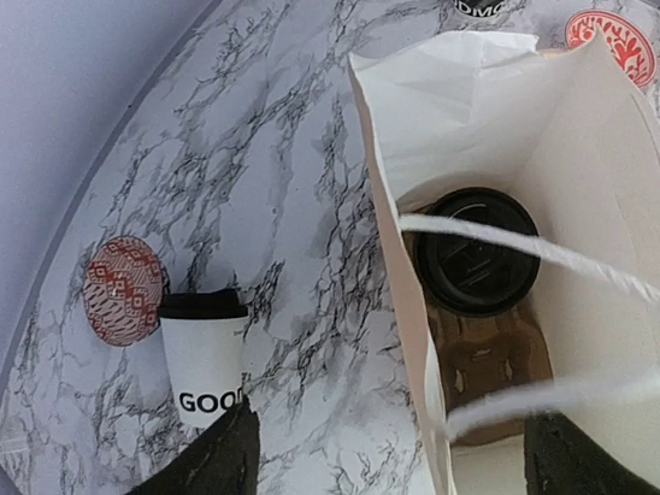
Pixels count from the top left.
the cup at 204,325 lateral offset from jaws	left: 6 inches
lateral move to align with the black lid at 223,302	left: 6 inches
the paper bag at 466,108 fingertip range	6 inches
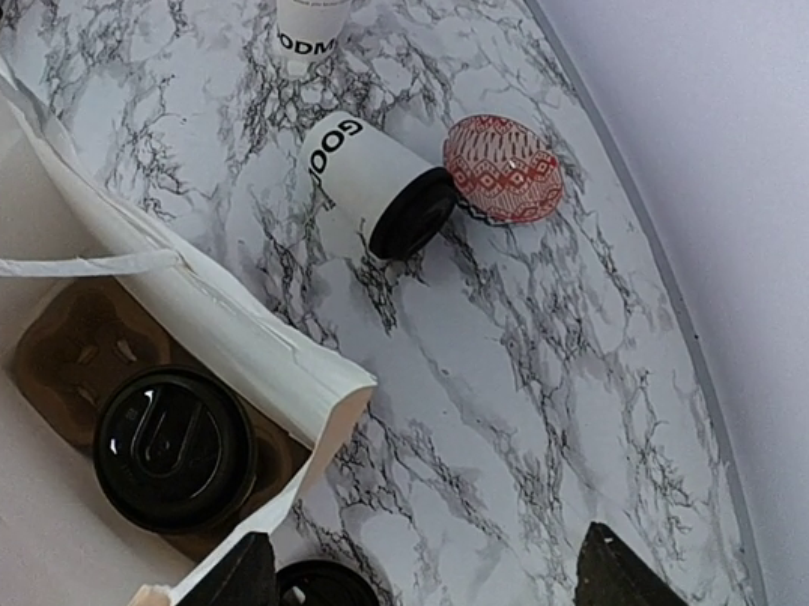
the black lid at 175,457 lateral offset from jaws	left: 5 inches
